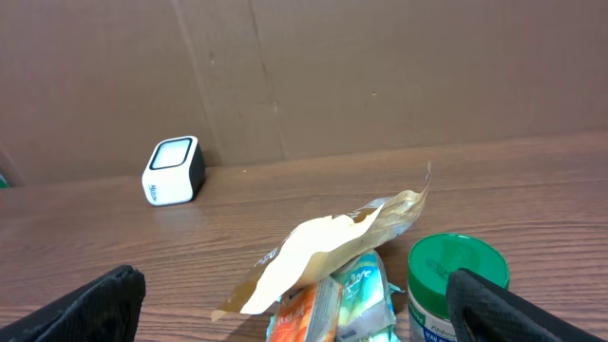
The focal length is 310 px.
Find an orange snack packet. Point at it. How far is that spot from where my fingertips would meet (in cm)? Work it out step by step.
Where the fingertips would meet: at (300, 282), depth ≈ 9.5 cm
Orange snack packet: at (305, 319), depth ≈ 21.1 cm
Forward = object depth - fingertip depth = 21.1 - 9.5 = 11.6 cm
Right of the fingertips ≈ 0.3 cm
Down from the fingertips ≈ 6.8 cm
Straight-line distance = sqrt(forward^2 + right^2 + down^2) = sqrt(11.6^2 + 0.3^2 + 6.8^2) = 13.4 cm
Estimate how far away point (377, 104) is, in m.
0.577
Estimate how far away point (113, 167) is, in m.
0.770
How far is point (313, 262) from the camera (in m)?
0.190
